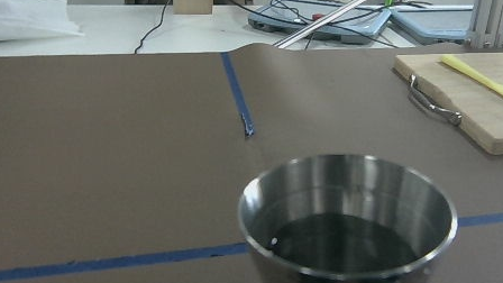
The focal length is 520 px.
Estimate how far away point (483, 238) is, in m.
0.368
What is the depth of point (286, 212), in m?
0.207
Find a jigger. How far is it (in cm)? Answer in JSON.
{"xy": [347, 233], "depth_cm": 20.9}
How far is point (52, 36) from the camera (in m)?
1.039
